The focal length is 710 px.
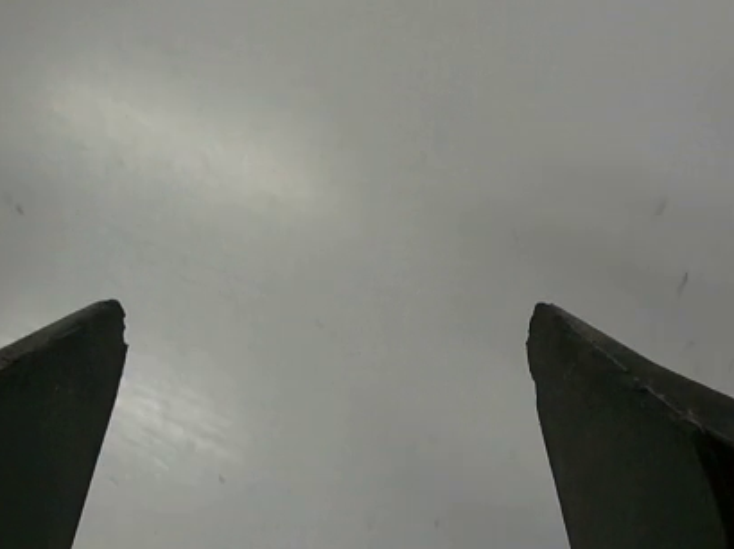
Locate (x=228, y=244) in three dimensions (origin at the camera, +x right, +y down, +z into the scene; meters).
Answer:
(-0.072, -0.016, 0.366)

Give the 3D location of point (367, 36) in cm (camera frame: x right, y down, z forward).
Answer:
(0.0, -12.6, 36.8)

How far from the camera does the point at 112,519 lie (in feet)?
1.19

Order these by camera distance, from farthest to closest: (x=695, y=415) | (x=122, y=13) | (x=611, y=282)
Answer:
1. (x=122, y=13)
2. (x=611, y=282)
3. (x=695, y=415)

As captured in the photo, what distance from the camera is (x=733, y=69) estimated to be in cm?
35.1

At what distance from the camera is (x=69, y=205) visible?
375 mm

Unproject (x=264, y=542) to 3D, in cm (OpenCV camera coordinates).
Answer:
(-5.1, 13.2, 35.5)

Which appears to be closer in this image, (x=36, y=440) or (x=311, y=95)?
(x=36, y=440)

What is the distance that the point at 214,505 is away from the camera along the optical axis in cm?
35.8

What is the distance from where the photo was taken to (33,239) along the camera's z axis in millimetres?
375

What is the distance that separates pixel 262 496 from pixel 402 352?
0.328ft

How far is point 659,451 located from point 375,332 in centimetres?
26.8

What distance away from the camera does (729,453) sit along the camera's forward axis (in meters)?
0.08

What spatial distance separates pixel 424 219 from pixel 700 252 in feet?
0.44

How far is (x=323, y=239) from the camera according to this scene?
0.36 metres

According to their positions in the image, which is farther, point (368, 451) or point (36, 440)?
point (368, 451)

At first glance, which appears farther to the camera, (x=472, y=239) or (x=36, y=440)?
(x=472, y=239)

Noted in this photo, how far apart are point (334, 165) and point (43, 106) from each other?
167 millimetres

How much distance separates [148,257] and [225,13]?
13.9cm

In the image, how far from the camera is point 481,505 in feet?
1.14

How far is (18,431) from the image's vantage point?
10.3 centimetres

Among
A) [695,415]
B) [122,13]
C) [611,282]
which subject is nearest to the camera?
[695,415]

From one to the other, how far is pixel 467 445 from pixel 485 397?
0.03 m
